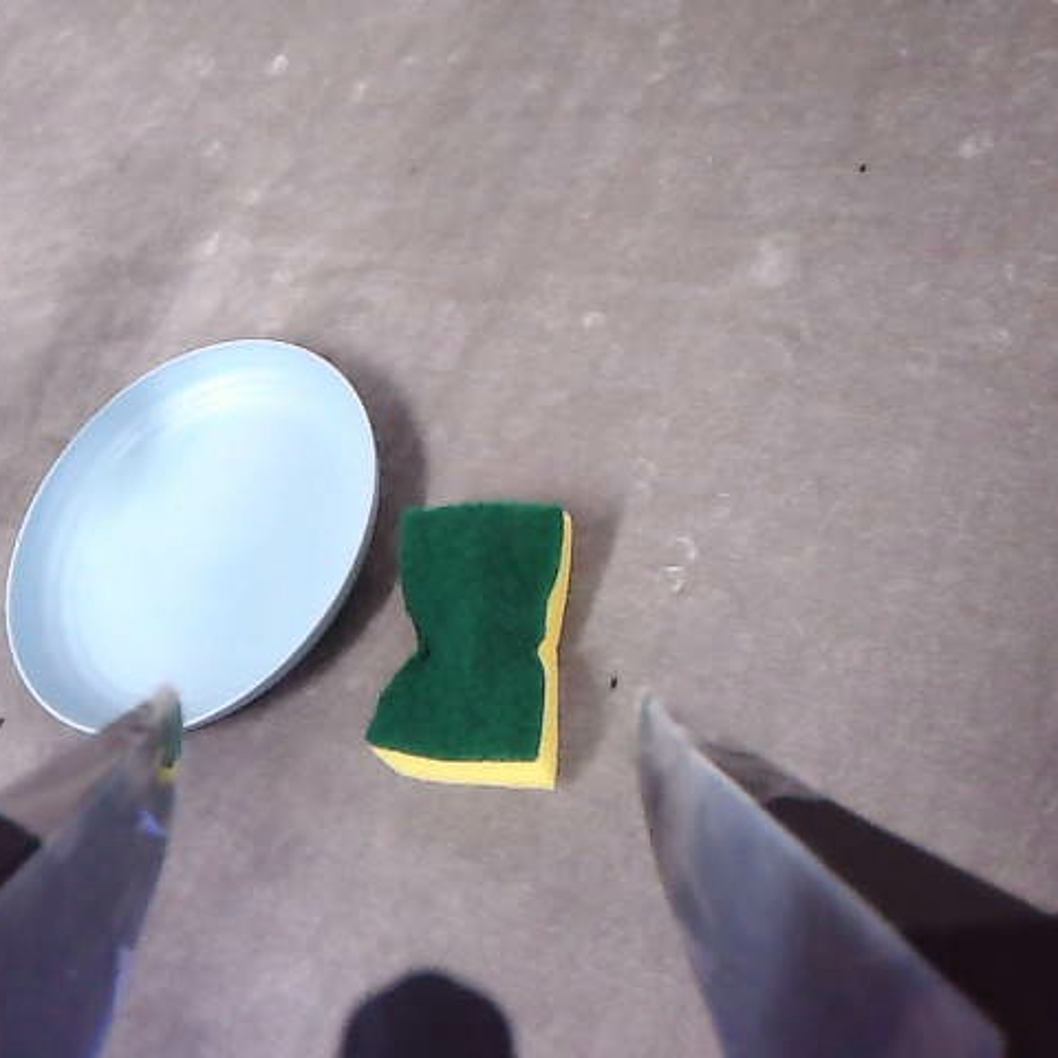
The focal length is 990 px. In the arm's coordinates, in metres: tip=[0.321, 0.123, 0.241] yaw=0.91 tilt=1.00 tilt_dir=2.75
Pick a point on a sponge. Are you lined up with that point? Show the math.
Sponge: pixel (466, 715)
Spot straight below the gripper: (683, 981)
Offset right in the picture ≈ -0.057 m
Offset up in the picture ≈ 0.083 m
Picture right, in the arm's axes = (cos(yaw), sin(yaw)) = (cos(0.91), sin(0.91)) = (0.614, 0.790)
Picture up, in the arm's axes = (-sin(yaw), cos(yaw)) = (-0.790, 0.614)
Move = offset right · picture right + offset up · picture up = -0.057 · (0.614, 0.790) + 0.083 · (-0.790, 0.614) = (-0.101, 0.006) m
Goal = tip + move = (0.321, 0.123) + (-0.101, 0.006) = (0.220, 0.129) m
Distance to move = √((-0.101)² + 0.006²) = 0.101 m
Lined up (within 0.02 m)? 0.101 ≥ 0.02, so no
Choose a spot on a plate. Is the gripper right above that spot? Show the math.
Plate: pixel (197, 530)
Spot straight below the gripper: (683, 981)
Offset right in the picture ≈ -0.197 m
Offset up in the picture ≈ 0.206 m
Picture right, in the arm's axes = (cos(yaw), sin(yaw)) = (cos(0.91), sin(0.91)) = (0.614, 0.790)
Picture up, in the arm's axes = (-sin(yaw), cos(yaw)) = (-0.790, 0.614)
Move = offset right · picture right + offset up · picture up = -0.197 · (0.614, 0.790) + 0.206 · (-0.790, 0.614) = (-0.284, -0.029) m
Goal = tip + move = (0.321, 0.123) + (-0.284, -0.029) = (0.037, 0.094) m
Distance to move = √((-0.284)² + (-0.029)²) = 0.285 m
Lined up (within 0.02 m)? 0.285 ≥ 0.02, so no
